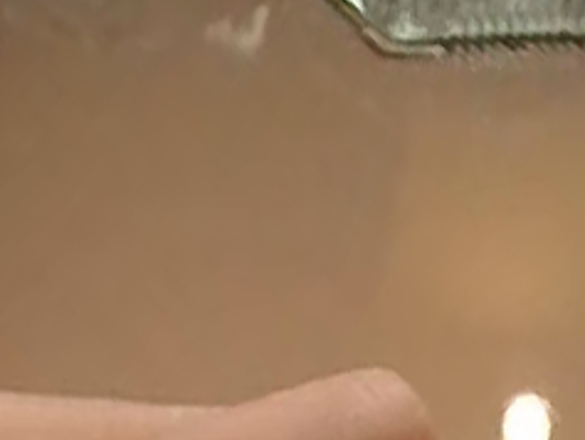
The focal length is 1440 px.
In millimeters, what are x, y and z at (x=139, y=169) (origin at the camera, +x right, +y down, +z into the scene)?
(-68, -23, 641)

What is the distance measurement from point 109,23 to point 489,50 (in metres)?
0.24

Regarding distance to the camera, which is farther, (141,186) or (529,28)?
(529,28)

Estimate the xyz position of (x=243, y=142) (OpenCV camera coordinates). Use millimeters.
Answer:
(-24, -38, 696)

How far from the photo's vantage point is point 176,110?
2.311ft

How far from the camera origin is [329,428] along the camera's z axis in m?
0.15

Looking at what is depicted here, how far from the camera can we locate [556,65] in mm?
874

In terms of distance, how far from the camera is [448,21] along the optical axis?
0.86 m

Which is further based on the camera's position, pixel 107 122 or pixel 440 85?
pixel 440 85

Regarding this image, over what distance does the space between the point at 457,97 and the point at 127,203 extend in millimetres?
265

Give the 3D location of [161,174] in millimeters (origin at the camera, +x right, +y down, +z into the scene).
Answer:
(-59, -21, 646)

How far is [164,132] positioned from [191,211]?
50 mm

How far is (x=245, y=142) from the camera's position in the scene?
696mm

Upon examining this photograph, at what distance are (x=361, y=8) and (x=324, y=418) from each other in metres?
0.72

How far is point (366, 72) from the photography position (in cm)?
83.1

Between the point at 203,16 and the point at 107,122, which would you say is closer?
the point at 107,122

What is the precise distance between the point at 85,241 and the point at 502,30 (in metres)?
0.34

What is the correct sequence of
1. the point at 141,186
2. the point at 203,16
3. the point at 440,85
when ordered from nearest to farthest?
the point at 141,186, the point at 440,85, the point at 203,16

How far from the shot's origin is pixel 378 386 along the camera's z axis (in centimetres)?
15.6

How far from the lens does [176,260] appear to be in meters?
0.63

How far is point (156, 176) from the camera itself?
2.108 feet

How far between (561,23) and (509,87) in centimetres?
6.6

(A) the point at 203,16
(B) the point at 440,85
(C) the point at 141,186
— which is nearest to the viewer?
(C) the point at 141,186
